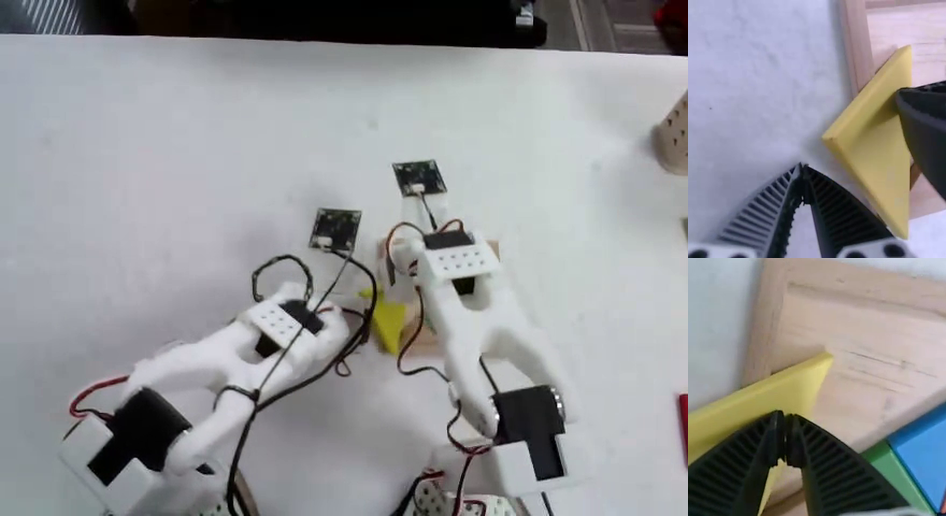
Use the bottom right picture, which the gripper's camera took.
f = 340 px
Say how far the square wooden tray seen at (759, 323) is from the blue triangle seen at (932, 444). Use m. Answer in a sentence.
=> That's roughly 0.076 m.
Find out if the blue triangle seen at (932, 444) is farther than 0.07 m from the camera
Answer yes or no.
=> Yes.
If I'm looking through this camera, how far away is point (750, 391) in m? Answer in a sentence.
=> It's about 0.119 m away.
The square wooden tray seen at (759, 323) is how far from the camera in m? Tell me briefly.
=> Roughly 0.116 m.
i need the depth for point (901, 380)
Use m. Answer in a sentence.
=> Its depth is about 0.128 m.
